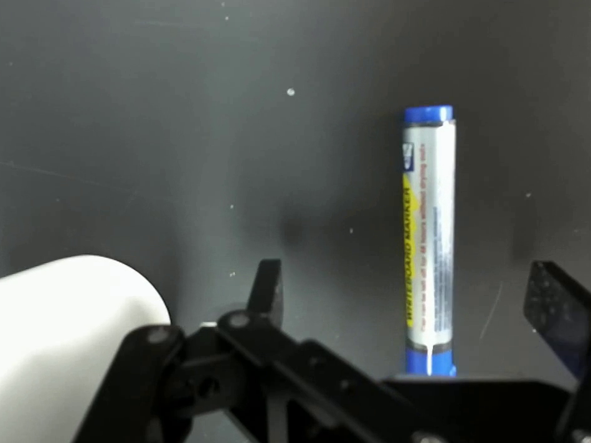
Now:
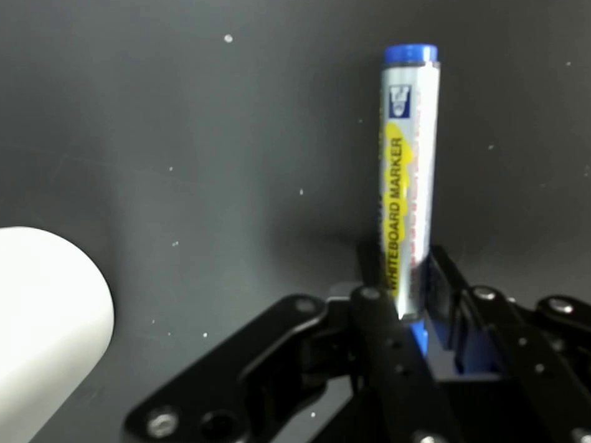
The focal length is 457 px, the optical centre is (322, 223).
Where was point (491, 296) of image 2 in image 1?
on the gripper
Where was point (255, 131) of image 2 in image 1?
[310, 174]
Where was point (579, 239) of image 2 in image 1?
out of view
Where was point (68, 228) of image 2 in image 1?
[131, 255]
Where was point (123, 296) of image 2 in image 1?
[181, 320]
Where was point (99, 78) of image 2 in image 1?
[170, 124]
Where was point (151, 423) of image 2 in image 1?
on the gripper
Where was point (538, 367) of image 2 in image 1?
on the gripper
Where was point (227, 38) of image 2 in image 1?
[288, 93]
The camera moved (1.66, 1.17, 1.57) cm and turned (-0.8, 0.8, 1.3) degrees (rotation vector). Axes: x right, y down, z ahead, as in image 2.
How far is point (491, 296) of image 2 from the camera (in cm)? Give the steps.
Match in image 1: it moves with the camera, so can't triangulate
Depth by eye ~ 12.7 cm
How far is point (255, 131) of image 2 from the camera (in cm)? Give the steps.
Match in image 1: (310, 174)
Lens distortion: small
Corrected for the turn = (310, 174) rotated by (0.8, -0.8, -1.3) degrees = (302, 168)
Disparity in x = 302 - 255 = 47 px
Pixels from centre = 302 - 322 = -20 px
Depth = (focal length * move right - pixels from centre * move ahead) / disparity = (457 * 1.66 - (-20) * 1.57) / 47 = (758.62 - (-31.4)) / 47 = 790.02 / 47 = 16.8 cm
